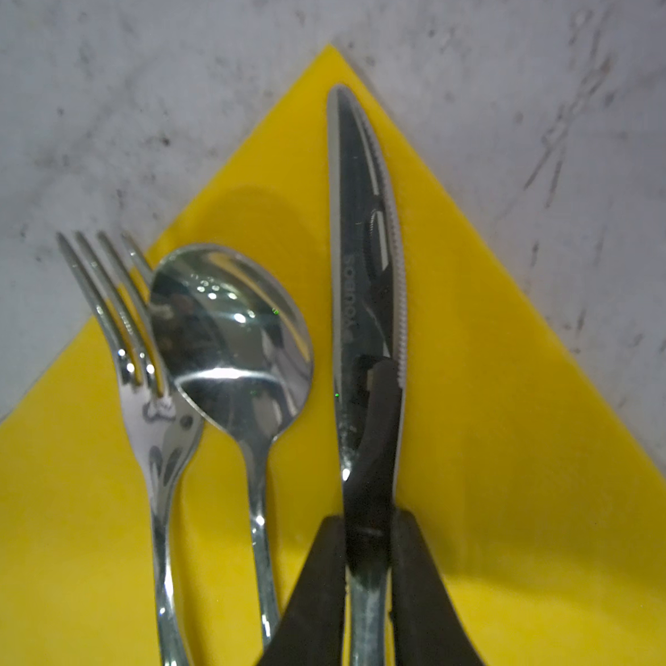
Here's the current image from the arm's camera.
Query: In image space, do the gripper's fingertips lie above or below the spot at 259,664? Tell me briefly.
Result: In the shot, the gripper's fingertips are above the spot at 259,664.
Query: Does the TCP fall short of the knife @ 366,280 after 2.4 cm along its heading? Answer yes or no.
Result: no
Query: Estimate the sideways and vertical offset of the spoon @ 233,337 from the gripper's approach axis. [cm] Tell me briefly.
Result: You'd move 2.6 cm to the left and 4.8 cm up.
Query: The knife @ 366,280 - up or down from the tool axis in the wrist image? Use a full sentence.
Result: For pointing at the knife @ 366,280, the required shift in the wrist image is up.
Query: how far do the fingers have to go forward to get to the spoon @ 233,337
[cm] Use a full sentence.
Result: Along the tool axis, the spoon @ 233,337 sits beyond the tool tip by 0.7 cm.
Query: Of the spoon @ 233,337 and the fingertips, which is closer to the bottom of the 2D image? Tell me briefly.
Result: The fingertips are nearer the bottom of the 2D image than the spoon @ 233,337.
